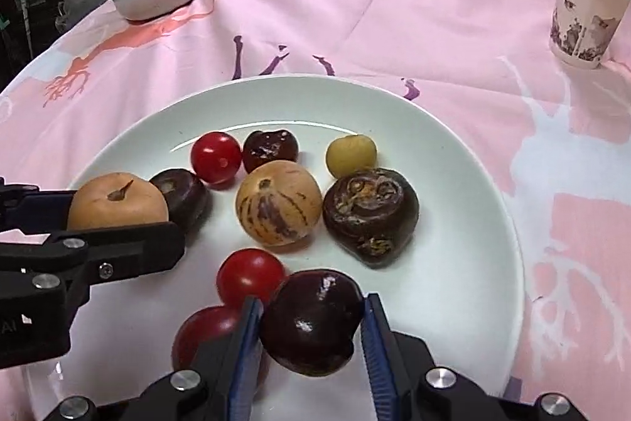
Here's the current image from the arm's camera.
[request] Does the dark purple plum fit in 55 millimetres of space side to side? (yes/no)
[reply] yes
